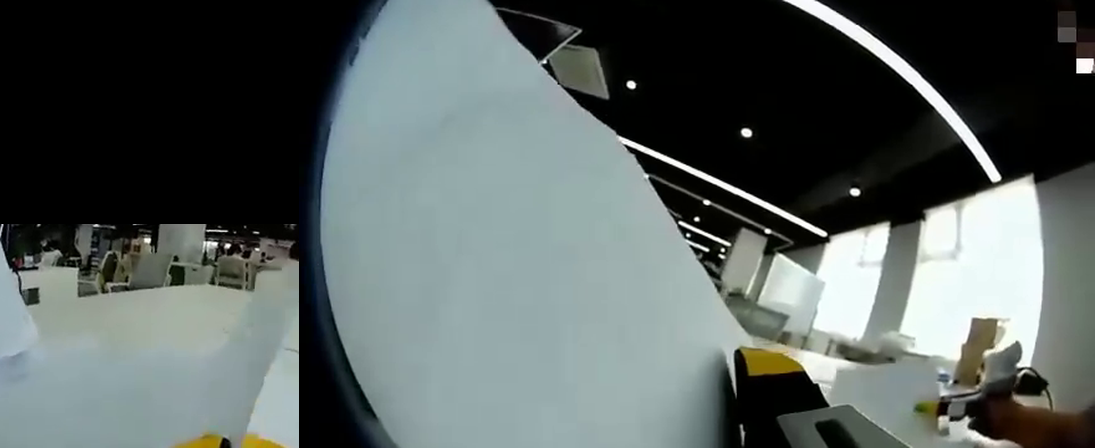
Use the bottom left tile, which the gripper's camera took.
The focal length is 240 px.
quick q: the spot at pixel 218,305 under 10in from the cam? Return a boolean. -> False
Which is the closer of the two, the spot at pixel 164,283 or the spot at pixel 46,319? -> The spot at pixel 46,319.
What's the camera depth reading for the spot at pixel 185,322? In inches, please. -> About 18.4in.
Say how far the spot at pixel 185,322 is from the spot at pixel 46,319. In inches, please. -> About 11.7in.
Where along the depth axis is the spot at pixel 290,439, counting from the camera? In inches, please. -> About 6.0in.
